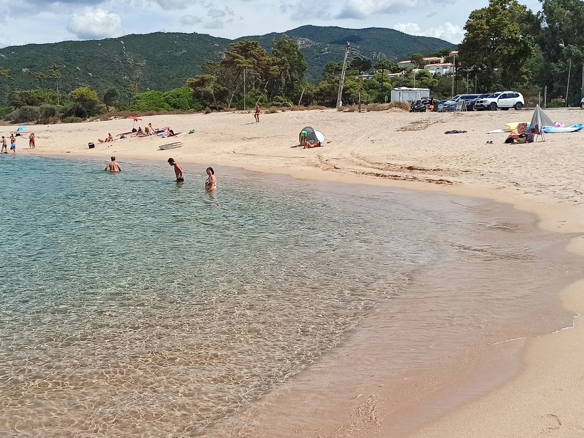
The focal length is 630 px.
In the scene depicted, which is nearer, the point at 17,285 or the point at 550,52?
the point at 17,285

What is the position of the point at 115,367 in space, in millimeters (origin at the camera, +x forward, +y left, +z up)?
(6106, 1745, -1471)

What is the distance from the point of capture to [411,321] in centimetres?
741

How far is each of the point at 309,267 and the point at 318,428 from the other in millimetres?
5312

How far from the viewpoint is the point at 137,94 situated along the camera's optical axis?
67.6 metres

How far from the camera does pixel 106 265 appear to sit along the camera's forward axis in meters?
10.3

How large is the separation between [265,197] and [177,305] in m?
9.88

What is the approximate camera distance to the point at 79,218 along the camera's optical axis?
584 inches

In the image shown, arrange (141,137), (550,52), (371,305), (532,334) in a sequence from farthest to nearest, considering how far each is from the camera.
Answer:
(550,52) → (141,137) → (371,305) → (532,334)

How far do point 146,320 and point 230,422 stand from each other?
2839mm

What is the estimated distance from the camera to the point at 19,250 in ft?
37.1

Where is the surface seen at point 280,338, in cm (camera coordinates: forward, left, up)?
(697, 13, -131)

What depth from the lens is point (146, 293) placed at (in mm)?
8653

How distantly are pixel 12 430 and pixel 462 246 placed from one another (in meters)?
8.32

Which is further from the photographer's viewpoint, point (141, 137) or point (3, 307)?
point (141, 137)

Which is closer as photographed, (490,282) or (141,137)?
(490,282)

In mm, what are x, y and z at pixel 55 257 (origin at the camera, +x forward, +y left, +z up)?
(10798, 4171, -678)

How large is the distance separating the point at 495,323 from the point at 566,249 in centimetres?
409

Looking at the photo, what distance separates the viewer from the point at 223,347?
6653 millimetres

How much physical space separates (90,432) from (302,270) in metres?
5.49

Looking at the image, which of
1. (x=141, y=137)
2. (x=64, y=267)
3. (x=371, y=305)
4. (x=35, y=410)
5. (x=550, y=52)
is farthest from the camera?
(x=550, y=52)

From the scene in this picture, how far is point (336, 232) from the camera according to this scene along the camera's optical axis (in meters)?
12.9

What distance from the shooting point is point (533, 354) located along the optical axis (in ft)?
20.4
